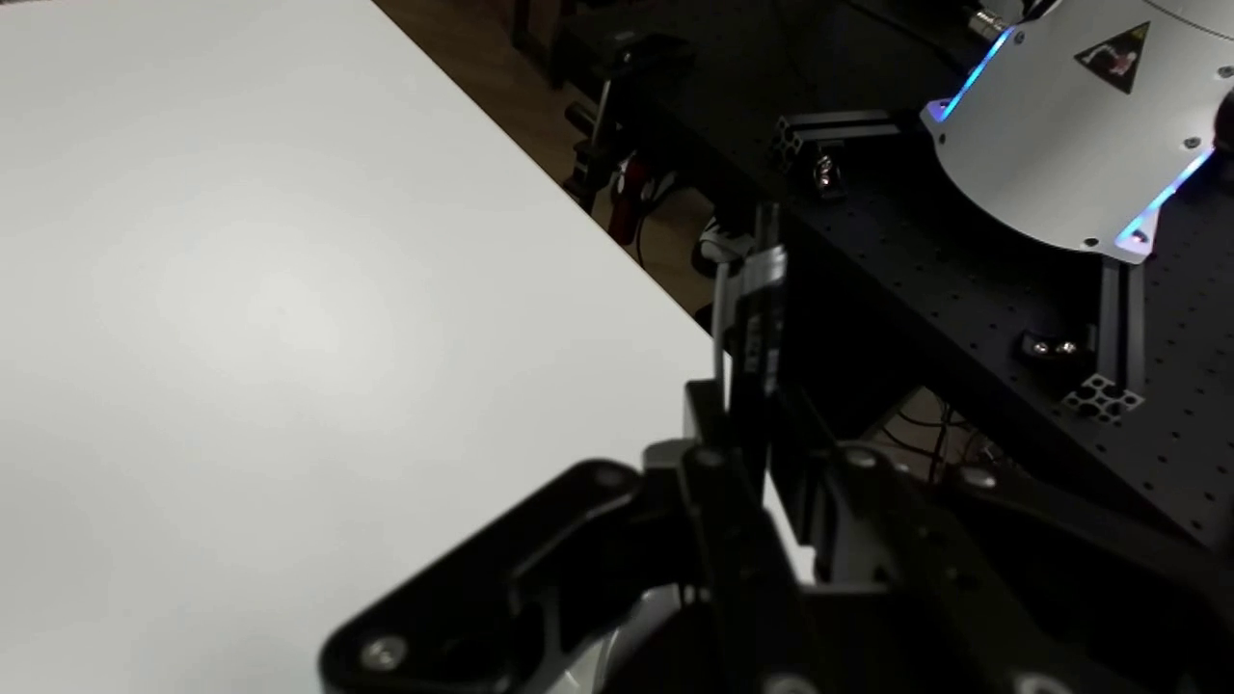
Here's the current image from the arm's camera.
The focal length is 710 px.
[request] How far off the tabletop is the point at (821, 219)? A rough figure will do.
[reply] 2in
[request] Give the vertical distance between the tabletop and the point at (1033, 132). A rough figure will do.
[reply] 5in
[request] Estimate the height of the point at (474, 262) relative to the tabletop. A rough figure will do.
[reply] 0in
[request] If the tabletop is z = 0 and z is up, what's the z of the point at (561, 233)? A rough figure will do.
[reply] 0in
